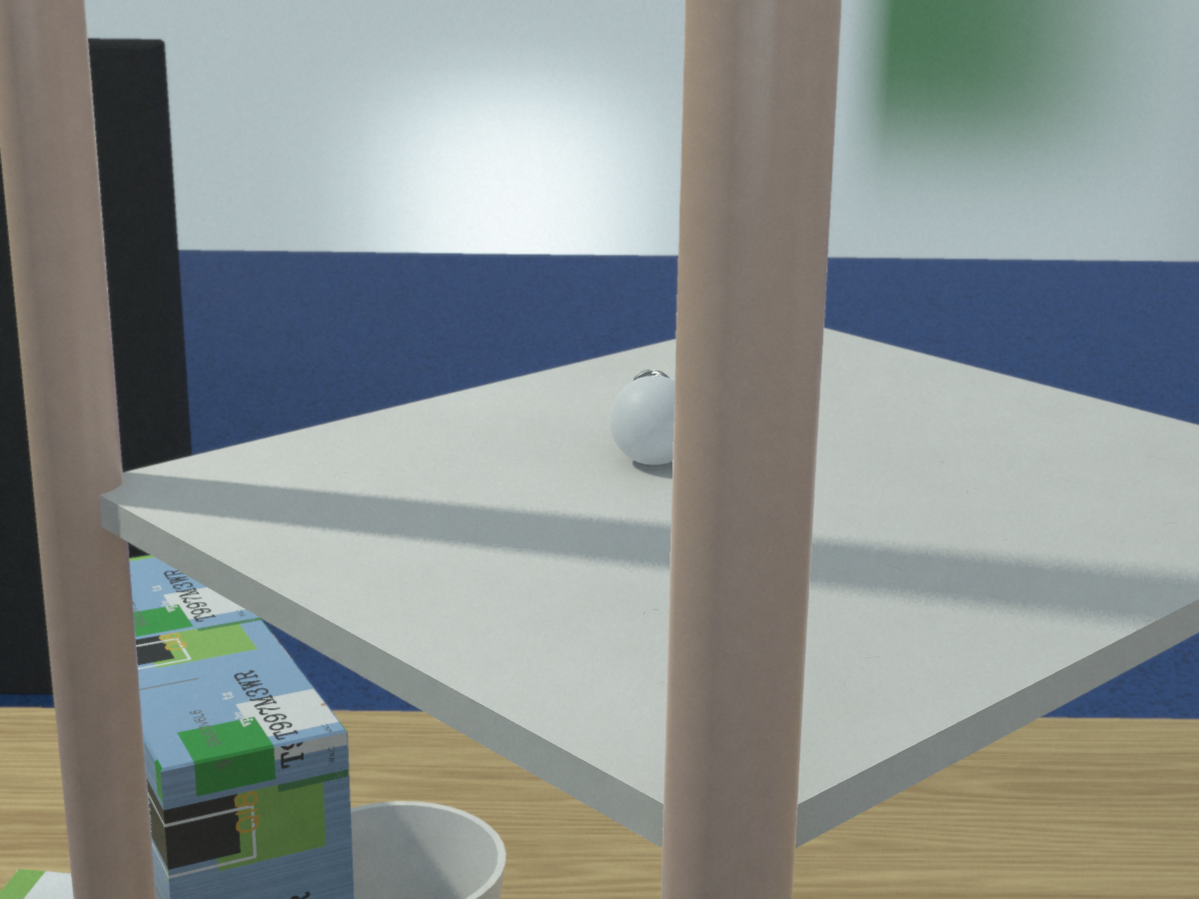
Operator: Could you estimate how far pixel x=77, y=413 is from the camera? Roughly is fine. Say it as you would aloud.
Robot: four hundred ten millimetres
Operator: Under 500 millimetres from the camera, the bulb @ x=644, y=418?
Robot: yes
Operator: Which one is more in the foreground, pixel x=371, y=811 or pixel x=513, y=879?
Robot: pixel x=371, y=811
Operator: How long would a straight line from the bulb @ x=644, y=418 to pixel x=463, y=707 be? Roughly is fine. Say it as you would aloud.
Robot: one hundred twenty-five millimetres
